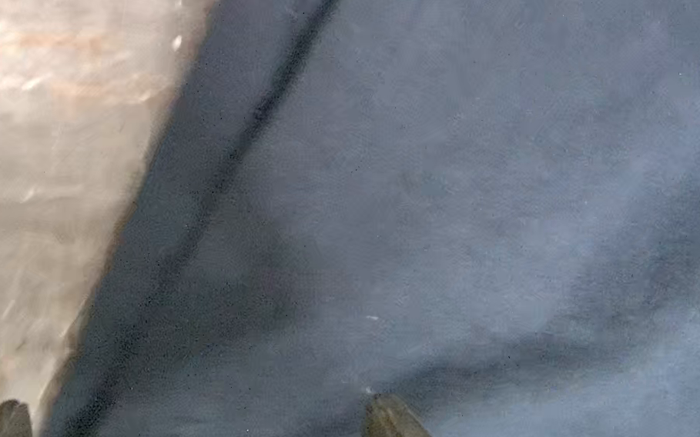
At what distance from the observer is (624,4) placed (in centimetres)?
14.6

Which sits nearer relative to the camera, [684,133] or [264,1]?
[264,1]

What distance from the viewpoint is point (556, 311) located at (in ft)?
0.500

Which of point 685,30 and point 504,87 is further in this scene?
point 685,30

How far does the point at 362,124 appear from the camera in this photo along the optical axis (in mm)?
119

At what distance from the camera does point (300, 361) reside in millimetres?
122

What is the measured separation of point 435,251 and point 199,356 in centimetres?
5.9

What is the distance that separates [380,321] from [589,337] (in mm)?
60

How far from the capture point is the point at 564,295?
0.153m

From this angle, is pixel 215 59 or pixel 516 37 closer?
pixel 215 59

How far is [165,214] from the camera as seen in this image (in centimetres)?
10.2

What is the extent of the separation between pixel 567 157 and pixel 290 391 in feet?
0.280

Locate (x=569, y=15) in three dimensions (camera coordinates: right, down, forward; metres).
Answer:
(0.050, -0.046, 0.139)

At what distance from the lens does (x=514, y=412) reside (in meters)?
0.152

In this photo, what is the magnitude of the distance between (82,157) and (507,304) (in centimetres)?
10.6

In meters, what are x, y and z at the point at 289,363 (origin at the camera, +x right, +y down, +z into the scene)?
(-0.015, 0.030, 0.121)

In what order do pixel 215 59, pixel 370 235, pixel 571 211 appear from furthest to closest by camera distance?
pixel 571 211 → pixel 370 235 → pixel 215 59

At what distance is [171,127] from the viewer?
0.326 ft

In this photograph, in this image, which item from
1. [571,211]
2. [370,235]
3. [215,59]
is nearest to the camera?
[215,59]

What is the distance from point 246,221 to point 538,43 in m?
0.080

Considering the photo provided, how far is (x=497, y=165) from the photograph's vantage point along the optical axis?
13.6 centimetres

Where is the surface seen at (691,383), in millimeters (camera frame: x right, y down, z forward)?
(88, 40, 183)
